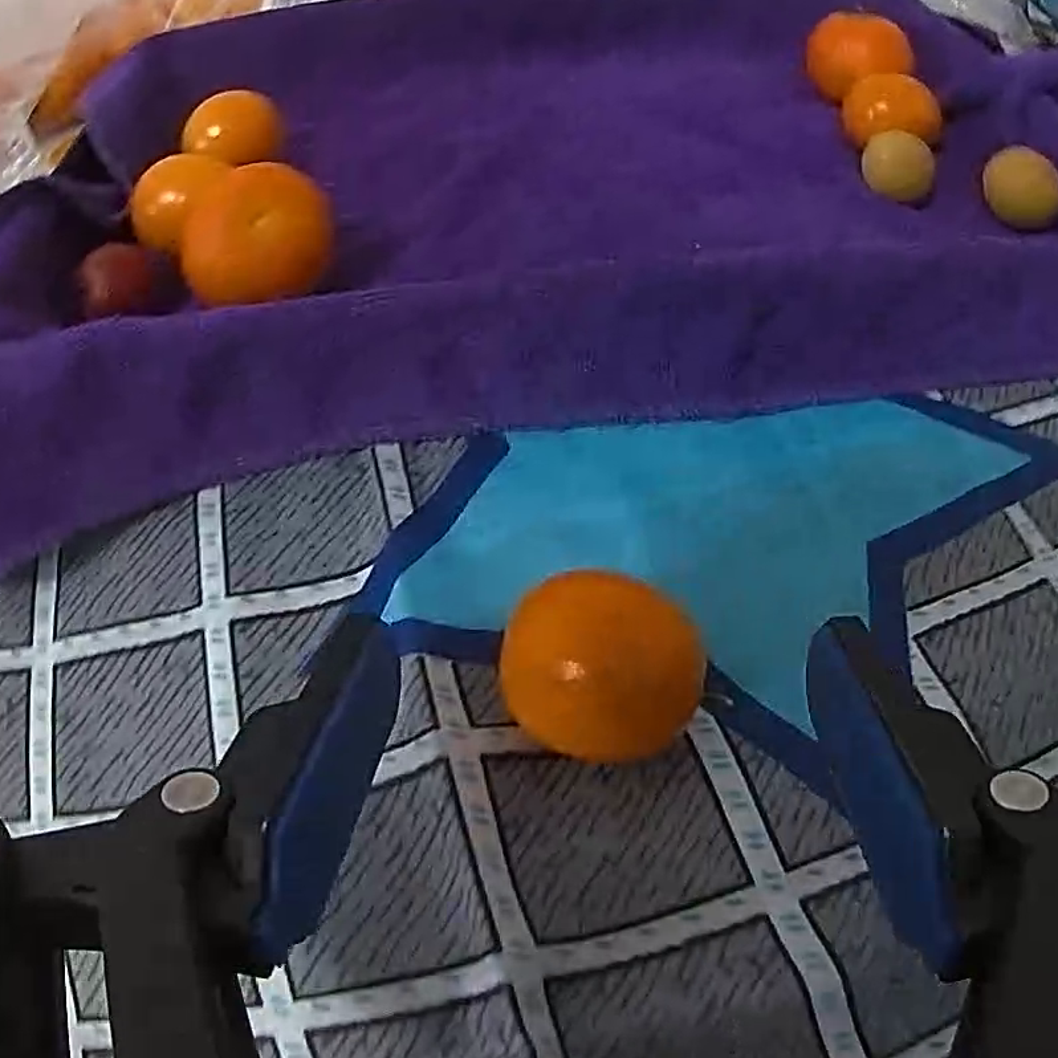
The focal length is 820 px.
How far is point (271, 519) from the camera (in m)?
0.16
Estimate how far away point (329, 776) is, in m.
0.08
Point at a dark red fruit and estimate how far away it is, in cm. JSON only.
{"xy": [121, 279], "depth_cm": 18.2}
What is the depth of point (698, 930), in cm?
10.7
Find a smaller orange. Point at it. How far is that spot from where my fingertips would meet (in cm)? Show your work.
Where the fingertips would meet: at (603, 634), depth: about 13.1 cm
Smaller orange: at (602, 666), depth: about 11.7 cm
Forward = object depth - fingertip depth = 11.7 - 13.1 = -1.4 cm
Right of the fingertips: about 0.0 cm
Down from the fingertips: about 0.1 cm
Distance = sqrt(forward^2 + right^2 + down^2) = sqrt((-1.4)^2 + 0.0^2 + 0.1^2) = 1.4 cm
